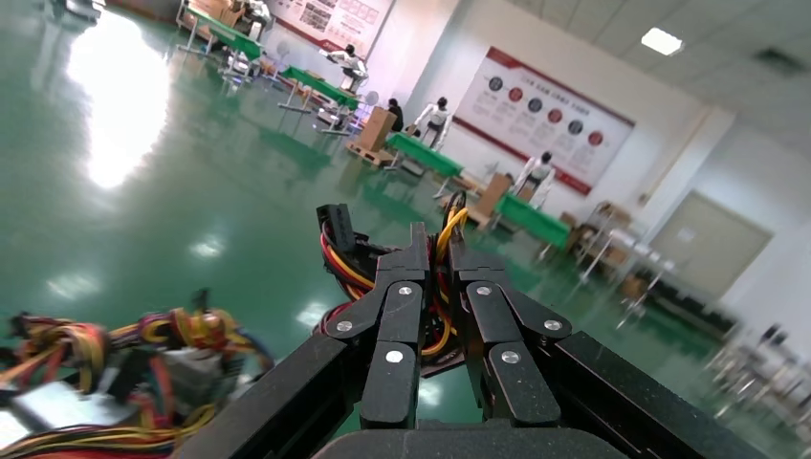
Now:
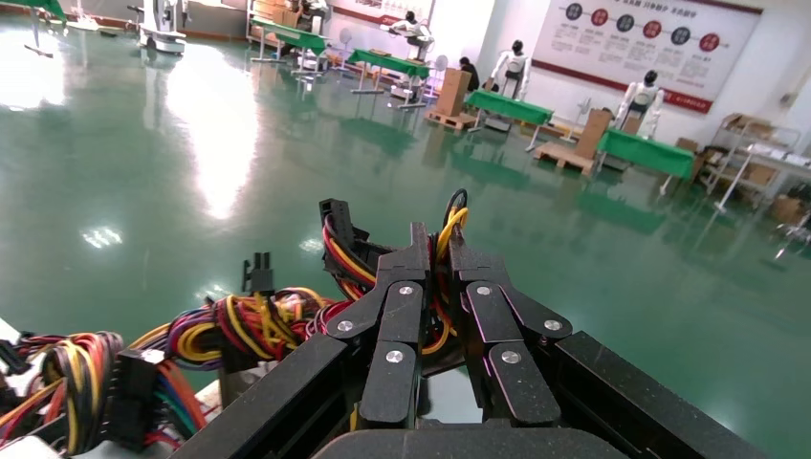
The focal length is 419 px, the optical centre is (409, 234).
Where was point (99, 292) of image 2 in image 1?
out of view
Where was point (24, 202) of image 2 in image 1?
out of view
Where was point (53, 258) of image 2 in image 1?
out of view
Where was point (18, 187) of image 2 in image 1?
out of view
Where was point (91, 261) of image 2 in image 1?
out of view
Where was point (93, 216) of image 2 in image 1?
out of view
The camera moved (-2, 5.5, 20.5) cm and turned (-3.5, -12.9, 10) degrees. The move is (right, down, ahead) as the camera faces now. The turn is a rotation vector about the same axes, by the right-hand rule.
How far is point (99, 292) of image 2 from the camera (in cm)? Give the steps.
In image 1: out of view, so can't triangulate
Depth by eye ≈ 171.4 cm
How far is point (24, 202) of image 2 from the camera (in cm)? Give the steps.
In image 1: out of view, so can't triangulate
Depth by eye ≈ 210.9 cm
